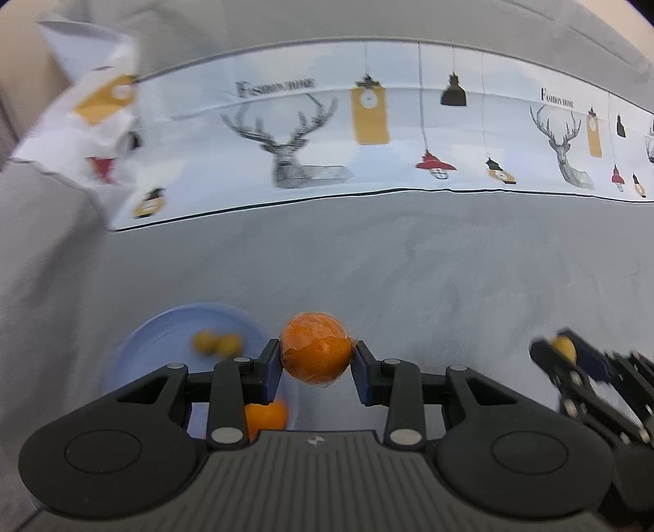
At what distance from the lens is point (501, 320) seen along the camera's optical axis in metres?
0.306

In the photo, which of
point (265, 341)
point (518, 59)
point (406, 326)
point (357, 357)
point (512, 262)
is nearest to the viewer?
point (357, 357)

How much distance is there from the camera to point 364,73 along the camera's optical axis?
421mm

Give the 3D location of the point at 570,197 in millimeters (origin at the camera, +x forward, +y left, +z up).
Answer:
(440, -505, 152)

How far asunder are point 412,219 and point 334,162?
0.165 metres

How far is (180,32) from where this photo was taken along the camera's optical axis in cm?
32.8

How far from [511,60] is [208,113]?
57.8cm

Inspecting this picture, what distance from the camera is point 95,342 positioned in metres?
0.282

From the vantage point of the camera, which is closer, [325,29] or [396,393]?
[396,393]

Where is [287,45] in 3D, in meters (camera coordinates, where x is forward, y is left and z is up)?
(0.380, 0.049, 0.360)

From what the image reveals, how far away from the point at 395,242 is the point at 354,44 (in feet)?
1.095

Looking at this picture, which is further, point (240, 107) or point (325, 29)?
point (240, 107)

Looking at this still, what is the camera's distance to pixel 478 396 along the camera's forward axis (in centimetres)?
8.0

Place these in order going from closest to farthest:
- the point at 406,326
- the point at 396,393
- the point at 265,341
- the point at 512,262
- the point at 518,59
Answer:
the point at 396,393, the point at 265,341, the point at 406,326, the point at 512,262, the point at 518,59

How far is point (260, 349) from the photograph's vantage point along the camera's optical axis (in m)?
0.279

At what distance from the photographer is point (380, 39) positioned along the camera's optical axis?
38.1 cm

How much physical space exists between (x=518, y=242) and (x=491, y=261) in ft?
0.241

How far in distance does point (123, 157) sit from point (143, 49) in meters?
0.193

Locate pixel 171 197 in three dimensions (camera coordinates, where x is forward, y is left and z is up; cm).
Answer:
(43.3, 23.4, 12.2)

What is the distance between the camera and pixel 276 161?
471 millimetres

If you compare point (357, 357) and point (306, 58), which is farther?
point (306, 58)

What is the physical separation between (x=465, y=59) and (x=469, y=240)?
1.133 ft

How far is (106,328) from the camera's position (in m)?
0.296
